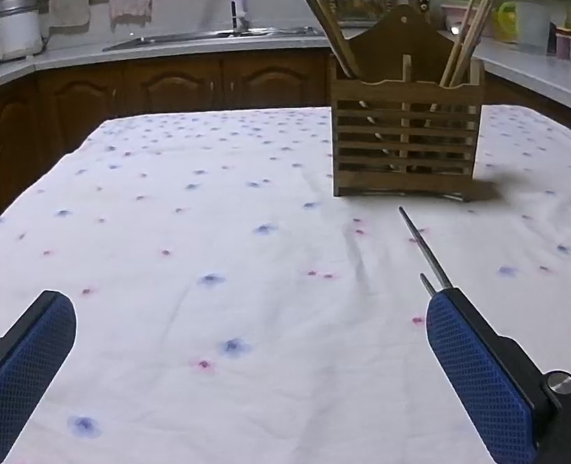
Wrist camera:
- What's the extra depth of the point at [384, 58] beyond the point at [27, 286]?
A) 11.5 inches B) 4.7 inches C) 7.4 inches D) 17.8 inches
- B) 4.7 inches
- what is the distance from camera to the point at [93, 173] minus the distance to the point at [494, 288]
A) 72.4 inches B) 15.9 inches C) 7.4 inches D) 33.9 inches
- C) 7.4 inches
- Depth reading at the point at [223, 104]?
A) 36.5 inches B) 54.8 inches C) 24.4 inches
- B) 54.8 inches
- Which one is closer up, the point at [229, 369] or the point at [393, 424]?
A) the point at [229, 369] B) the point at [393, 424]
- B) the point at [393, 424]
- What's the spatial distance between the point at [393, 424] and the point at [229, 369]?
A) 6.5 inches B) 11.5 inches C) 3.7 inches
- C) 3.7 inches
